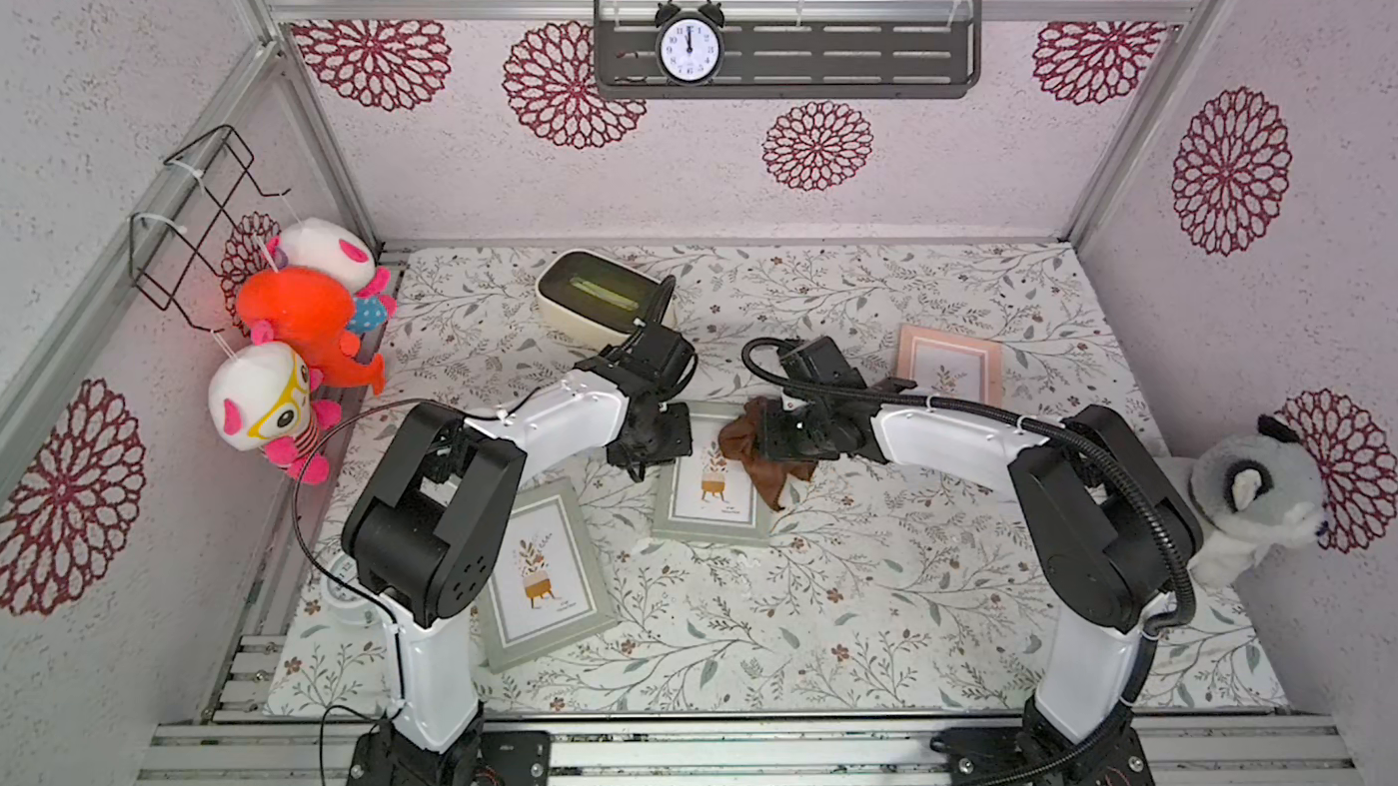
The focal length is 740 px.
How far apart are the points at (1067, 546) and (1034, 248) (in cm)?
84.4
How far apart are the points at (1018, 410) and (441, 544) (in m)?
0.828
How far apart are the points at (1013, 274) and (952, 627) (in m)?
0.597
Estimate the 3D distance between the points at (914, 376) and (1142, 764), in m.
0.497
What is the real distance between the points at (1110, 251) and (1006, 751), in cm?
78.5
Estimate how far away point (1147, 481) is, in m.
0.520
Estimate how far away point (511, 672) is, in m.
0.821
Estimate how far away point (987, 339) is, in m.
1.112
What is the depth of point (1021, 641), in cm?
84.0
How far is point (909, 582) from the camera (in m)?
0.883
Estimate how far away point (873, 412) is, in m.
0.693
